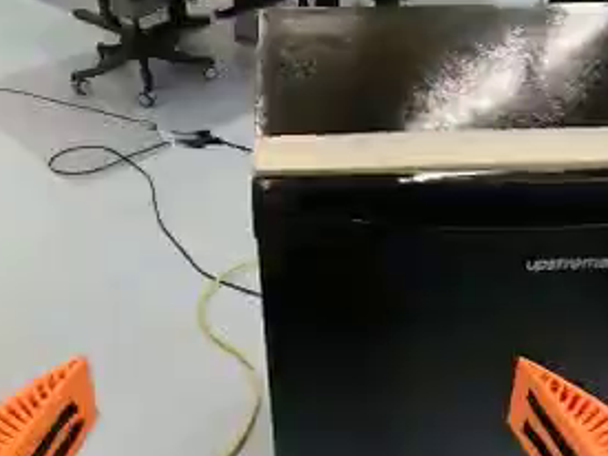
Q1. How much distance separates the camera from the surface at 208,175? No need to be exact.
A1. approximately 183 centimeters

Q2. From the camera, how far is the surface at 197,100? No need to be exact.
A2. approximately 231 centimeters

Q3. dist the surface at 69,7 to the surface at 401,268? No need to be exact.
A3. approximately 373 centimeters

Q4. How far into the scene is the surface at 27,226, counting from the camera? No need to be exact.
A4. approximately 160 centimeters

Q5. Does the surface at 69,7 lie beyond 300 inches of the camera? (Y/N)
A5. N

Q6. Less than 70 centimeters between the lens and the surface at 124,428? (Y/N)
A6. N

